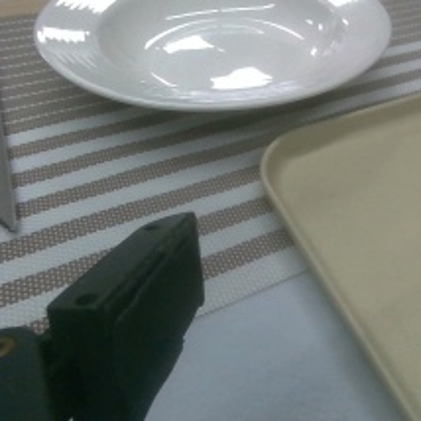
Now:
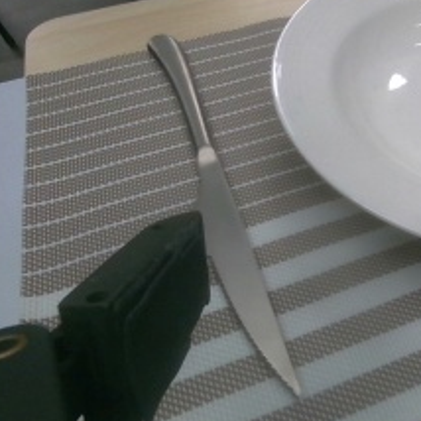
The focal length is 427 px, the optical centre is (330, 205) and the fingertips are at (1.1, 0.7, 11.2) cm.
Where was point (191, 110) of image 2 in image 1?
out of view
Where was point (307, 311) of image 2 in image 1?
[46, 183]
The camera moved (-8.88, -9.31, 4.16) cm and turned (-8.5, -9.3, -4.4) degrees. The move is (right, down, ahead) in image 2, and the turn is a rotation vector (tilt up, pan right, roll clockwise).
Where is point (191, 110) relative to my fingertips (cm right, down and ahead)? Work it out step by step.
In image 1: out of view, so can't triangulate
Estimated depth ~ 23.4 cm
Right of the camera = (x - centre x) * depth / focal length = (191 - 330) * 23.4 / 427 = -7.6 cm
Down from the camera = (y - centre y) * depth / focal length = (110 - 205) * 23.4 / 427 = -5.2 cm
From the fingertips = (right, down, depth) - fingertips = (-7.6, -5.2, 23.4) - (1.1, 0.7, 11.2) = (-8.7, -5.9, 12.2) cm
Between the fingers? no
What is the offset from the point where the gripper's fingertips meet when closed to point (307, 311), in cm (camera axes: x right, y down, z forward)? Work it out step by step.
In image 1: (46, 183)
Lens distortion: small
Corrected for the turn = (46, 183) rotated by (8.5, 9.3, 4.4) degrees = (137, 105)
Parallax in y = 105 - 311 = -206 px
Pixels from centre = 105 - 205 = -100 px
Depth = (focal length * move down - pixels from centre * move ahead) / parallax = (427 * (-9.31) - (-100) * 4.16) / (-206) = (-3975.37 - (-416)) / (-206) = -3559.37 / (-206) = 17.3 cm
Right of the camera = (x - centre x) * depth / focal length = (307 - 330) * 17.3 / 427 = -0.9 cm
Down from the camera = (y - centre y) * depth / focal length = (311 - 205) * 17.3 / 427 = 4.3 cm
From the fingertips = (right, down, depth) - fingertips = (-0.9, 4.3, 17.3) - (1.1, 0.7, 11.2) = (-2.0, 3.6, 6.1) cm
Between the fingers? no
